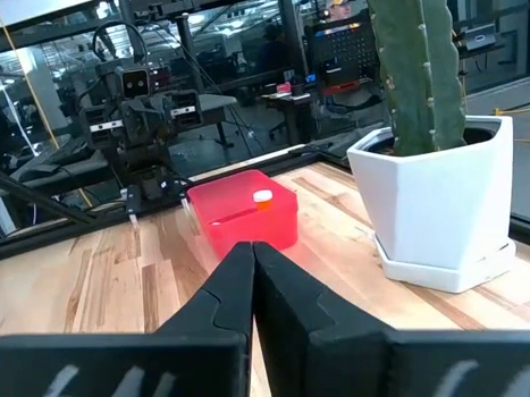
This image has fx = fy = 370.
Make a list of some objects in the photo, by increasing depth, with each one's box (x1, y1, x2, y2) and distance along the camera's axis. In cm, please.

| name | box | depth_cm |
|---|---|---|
| white plant pot | [347, 116, 515, 293] | 32.1 |
| red plastic box | [187, 170, 298, 259] | 64.3 |

